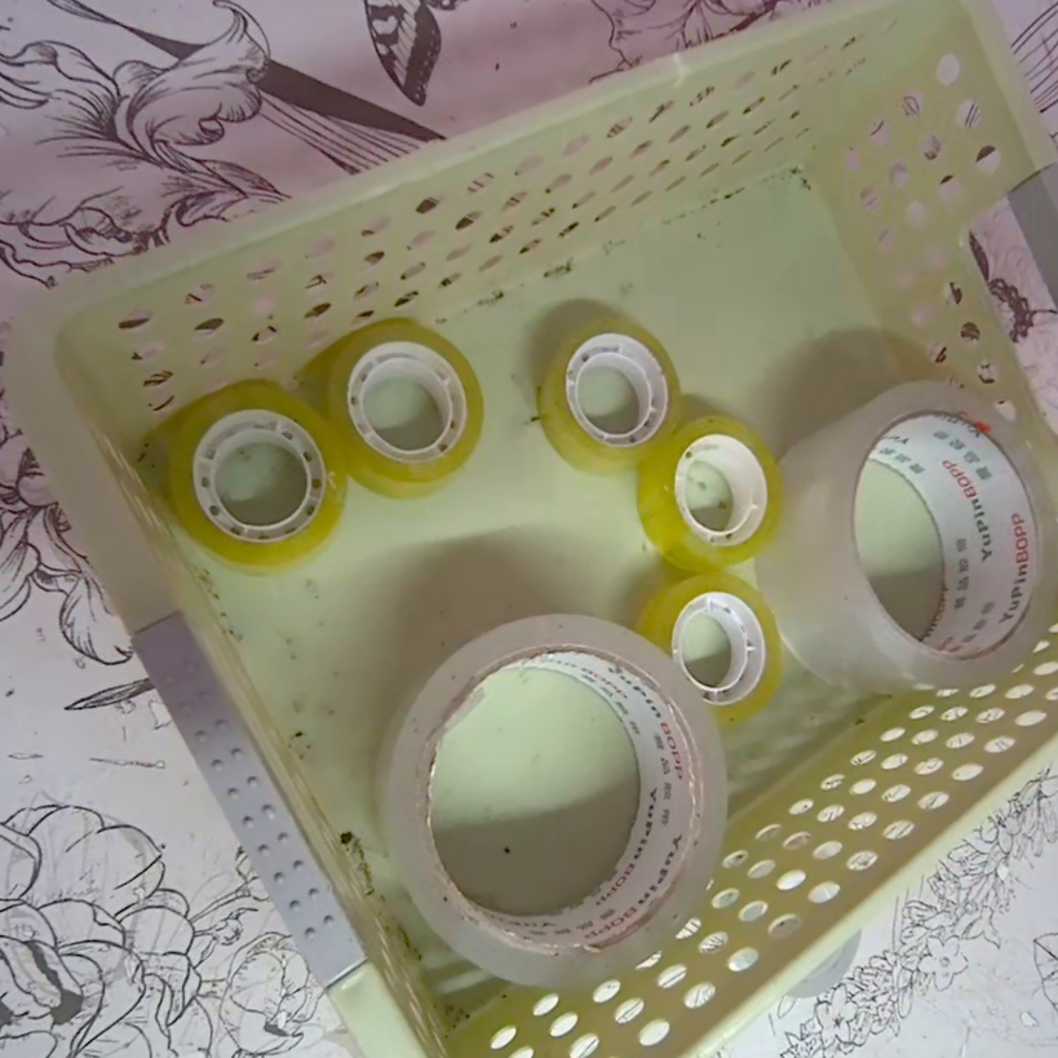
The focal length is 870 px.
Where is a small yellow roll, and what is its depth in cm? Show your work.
Position in the image: (707, 485)
Endpoints: (653, 541), (768, 449)
Apparent size = √((768 − 653)² + (541 − 449)²) = 147 px
Physical size ≈ 5.0 cm
Distance from the camera = focal length × physical size / apparent size = 870 × 5.0 / 147 = 29.6 cm
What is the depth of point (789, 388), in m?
0.326
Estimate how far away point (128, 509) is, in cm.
18.2
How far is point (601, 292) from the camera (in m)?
0.304
